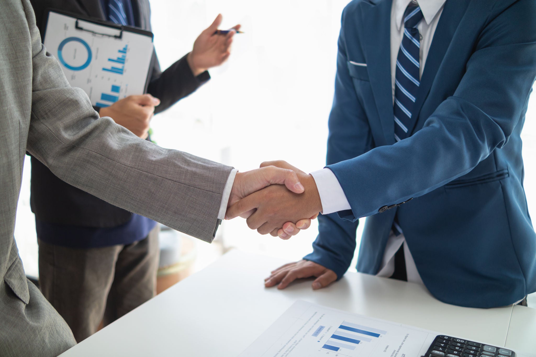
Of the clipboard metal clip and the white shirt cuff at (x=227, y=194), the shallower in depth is the white shirt cuff.
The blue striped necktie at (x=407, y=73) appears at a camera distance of 1.22 meters.
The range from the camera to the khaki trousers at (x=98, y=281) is 1.48 meters.
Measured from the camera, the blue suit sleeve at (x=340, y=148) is 1.32 meters away.
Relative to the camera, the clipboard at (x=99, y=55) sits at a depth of 1.37 meters.
